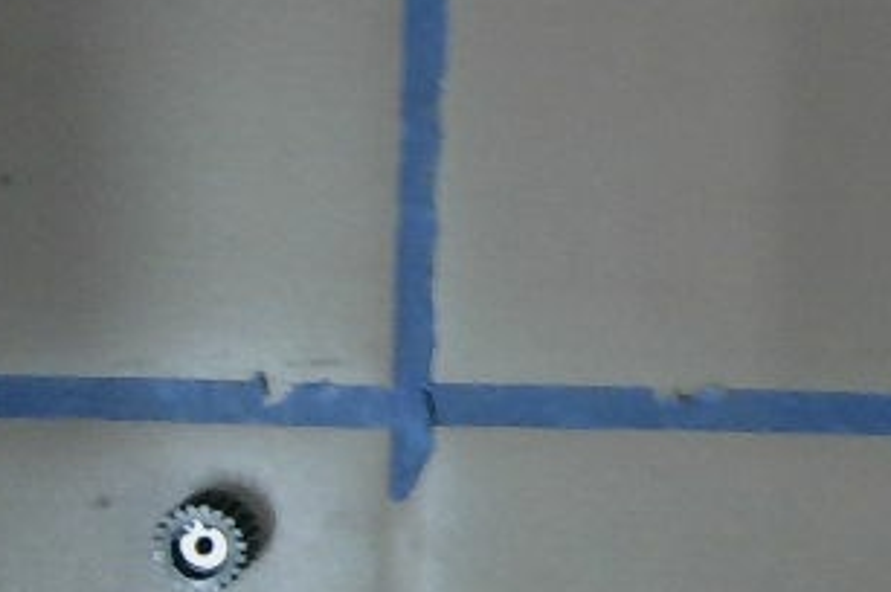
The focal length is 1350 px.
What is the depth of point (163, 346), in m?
0.306
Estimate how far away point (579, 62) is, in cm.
30.1
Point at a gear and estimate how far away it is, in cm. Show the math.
Pixel: (210, 532)
Opposite edges: (172, 576), (242, 506)
Apparent size = √((242 - 172)² + (576 - 506)²) = 99 px
Actual size ≈ 2.3 cm
Distance = focal length · actual size / apparent size = 1350 · 2.3 / 99 = 31.4 cm
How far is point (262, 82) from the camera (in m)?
0.301
